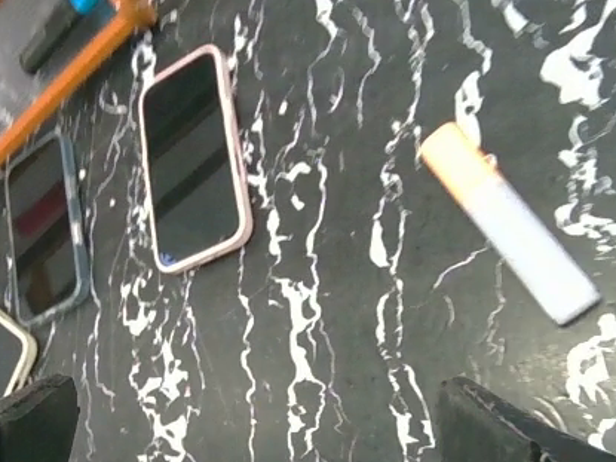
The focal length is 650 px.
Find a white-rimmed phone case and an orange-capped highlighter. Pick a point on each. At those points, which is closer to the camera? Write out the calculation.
White-rimmed phone case: pixel (208, 52), depth ≈ 44.0 cm
Orange-capped highlighter: pixel (545, 268), depth ≈ 29.5 cm
Compare the depths: 29.5 < 44.0
Closer: orange-capped highlighter
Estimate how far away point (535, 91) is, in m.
0.33
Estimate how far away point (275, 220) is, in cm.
39.9
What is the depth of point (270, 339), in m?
0.39
